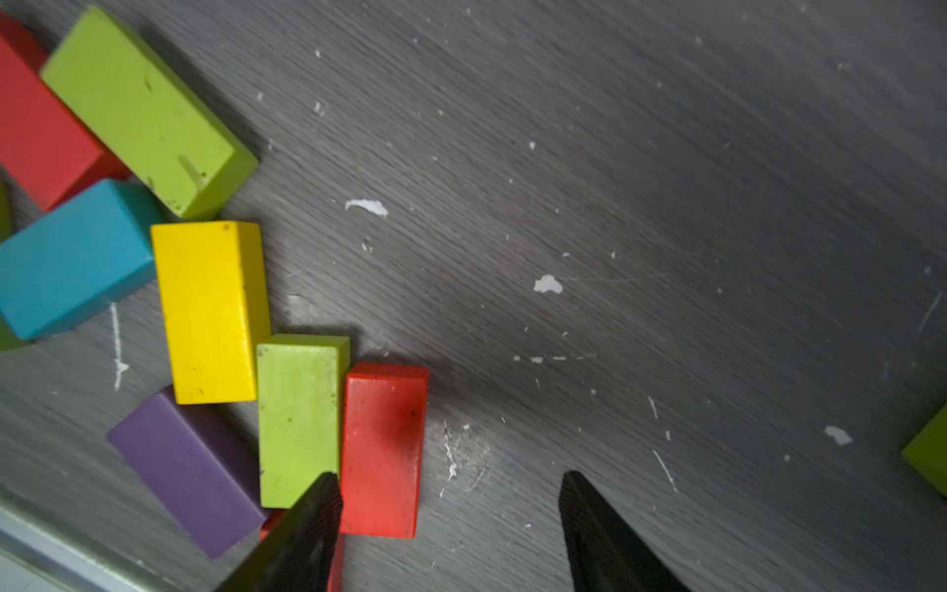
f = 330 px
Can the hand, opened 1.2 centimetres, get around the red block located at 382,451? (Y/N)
N
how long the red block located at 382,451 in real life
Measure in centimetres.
6.2 centimetres
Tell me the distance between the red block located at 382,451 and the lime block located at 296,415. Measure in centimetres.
3.3 centimetres
